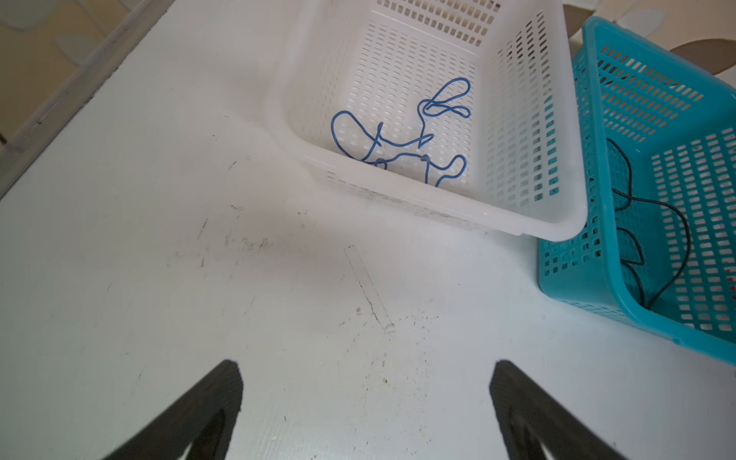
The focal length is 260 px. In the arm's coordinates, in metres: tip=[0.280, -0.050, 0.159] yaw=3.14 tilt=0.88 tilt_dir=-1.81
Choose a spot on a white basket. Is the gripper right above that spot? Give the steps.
White basket: at (372, 56)
Where the gripper would land: (322, 353)
Error right in the image ≈ 0.045 m
Error up in the image ≈ 0.345 m
Image right, in the arm's axes = (cos(yaw), sin(yaw)) = (cos(3.14), sin(3.14)) = (-1.000, 0.002)
Image up, in the arm's axes = (-sin(yaw), cos(yaw)) = (-0.002, -1.000)
Move = error right · image right + error up · image up = 0.045 · (-1.000, 0.002) + 0.345 · (-0.002, -1.000) = (-0.046, -0.345) m
Goal = tip + move = (0.280, -0.050) + (-0.046, -0.345) = (0.234, -0.395) m
Distance to move = √((-0.046)² + (-0.345)²) = 0.348 m
Lined up (within 0.02 m)? 0.348 ≥ 0.02, so no
